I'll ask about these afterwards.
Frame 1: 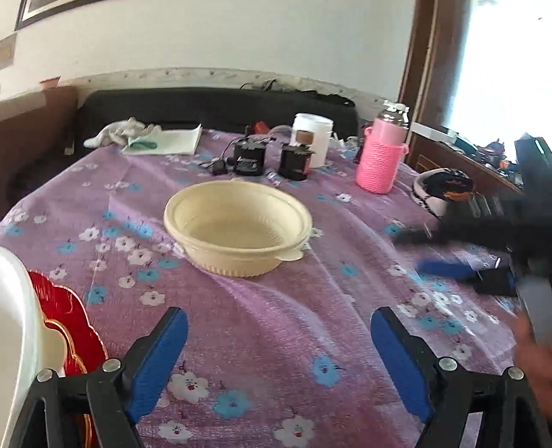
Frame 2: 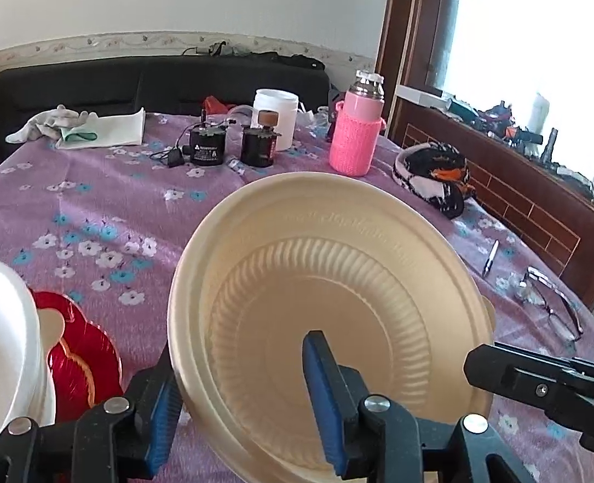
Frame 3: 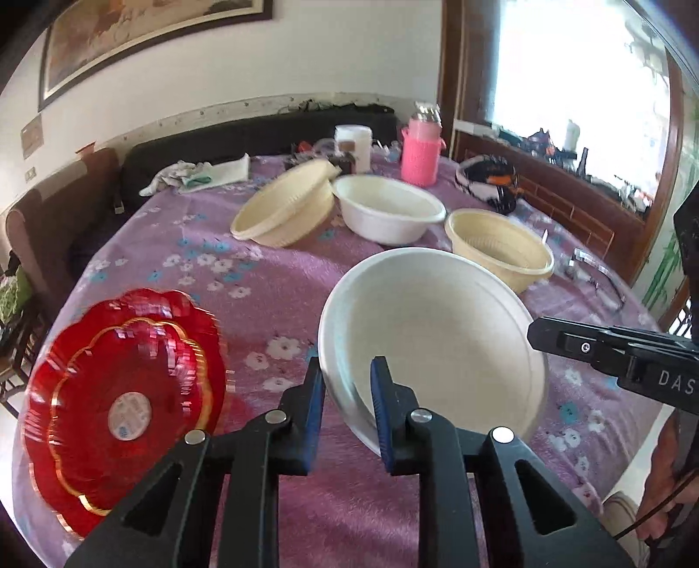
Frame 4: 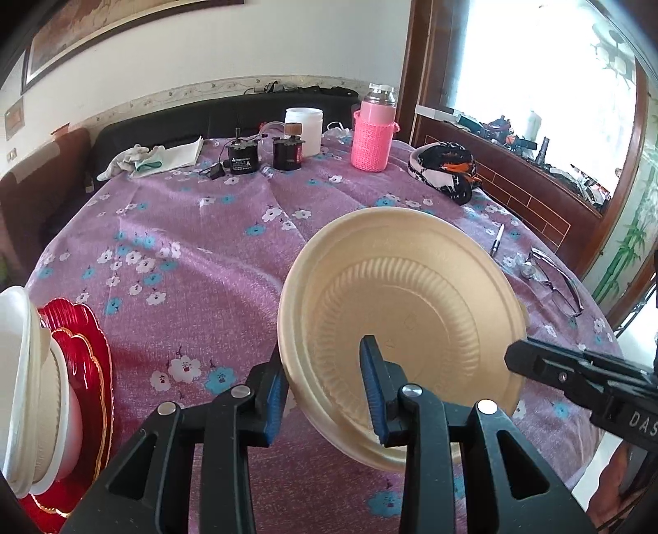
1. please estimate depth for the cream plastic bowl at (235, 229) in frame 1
0.307 m
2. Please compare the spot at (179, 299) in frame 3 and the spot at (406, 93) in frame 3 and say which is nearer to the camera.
The spot at (179, 299) in frame 3
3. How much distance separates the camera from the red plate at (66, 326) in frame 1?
0.121 m
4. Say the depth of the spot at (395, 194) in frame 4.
0.414 m
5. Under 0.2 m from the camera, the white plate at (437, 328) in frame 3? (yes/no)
Yes
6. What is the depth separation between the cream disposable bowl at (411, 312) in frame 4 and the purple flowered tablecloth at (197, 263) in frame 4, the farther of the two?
0.075 m
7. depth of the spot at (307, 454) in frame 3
0.065 m
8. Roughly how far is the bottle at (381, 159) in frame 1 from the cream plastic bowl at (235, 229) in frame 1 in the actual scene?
0.328 m
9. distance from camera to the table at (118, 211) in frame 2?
0.357 m
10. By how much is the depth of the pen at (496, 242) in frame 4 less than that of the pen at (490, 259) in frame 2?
0.111 m
